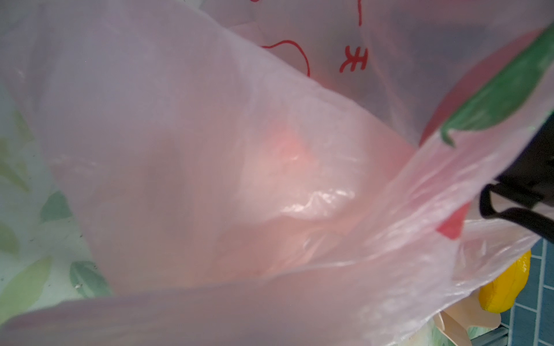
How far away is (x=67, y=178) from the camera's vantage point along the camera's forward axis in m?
0.126

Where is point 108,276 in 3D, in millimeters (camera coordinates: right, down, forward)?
(-113, 58, 135)

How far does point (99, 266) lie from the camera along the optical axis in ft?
0.444

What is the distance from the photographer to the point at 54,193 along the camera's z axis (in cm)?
12.4

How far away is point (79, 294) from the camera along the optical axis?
132mm

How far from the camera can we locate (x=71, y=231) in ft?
0.423

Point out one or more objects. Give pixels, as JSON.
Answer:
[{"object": "banana", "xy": [506, 285]}]

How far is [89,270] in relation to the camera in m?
0.134

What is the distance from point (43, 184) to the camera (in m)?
0.122

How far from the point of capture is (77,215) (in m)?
0.129
